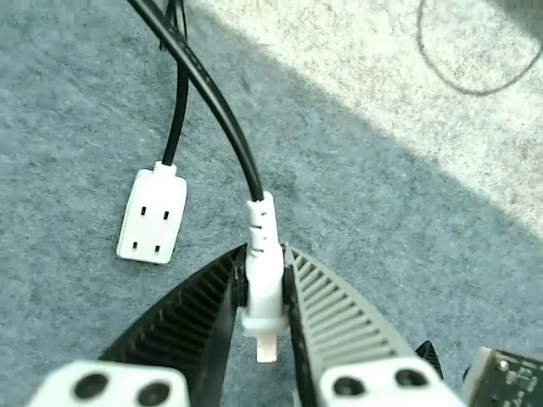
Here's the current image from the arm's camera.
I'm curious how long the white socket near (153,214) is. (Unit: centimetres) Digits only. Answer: 5.5
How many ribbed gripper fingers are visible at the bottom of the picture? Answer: There are two ribbed gripper fingers.
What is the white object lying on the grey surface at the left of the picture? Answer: An electrical socket block
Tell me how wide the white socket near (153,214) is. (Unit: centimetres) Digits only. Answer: 2.9
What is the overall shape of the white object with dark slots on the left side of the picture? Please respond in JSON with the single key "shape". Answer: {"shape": "rectangular"}
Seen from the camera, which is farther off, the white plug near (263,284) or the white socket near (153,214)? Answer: white socket
